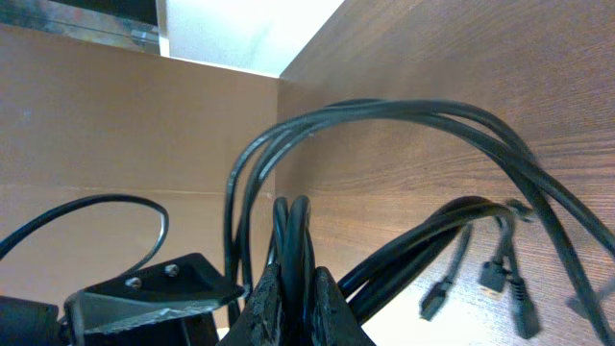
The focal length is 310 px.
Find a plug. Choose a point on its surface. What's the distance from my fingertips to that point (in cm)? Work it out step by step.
Where the fingertips would meet: pixel (304, 286), depth ≈ 9.5 cm
Plug: pixel (526, 320), depth ≈ 29.2 cm
Forward = object depth - fingertip depth = 29.2 - 9.5 = 19.7 cm
Right of the fingertips ≈ 20.9 cm
Down from the fingertips ≈ 10.6 cm
Straight-line distance = √(forward² + right² + down²) = √(19.7² + 20.9² + 10.6²) = 30.6 cm
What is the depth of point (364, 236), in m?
0.553
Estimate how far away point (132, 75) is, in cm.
92.8
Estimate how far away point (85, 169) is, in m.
0.856
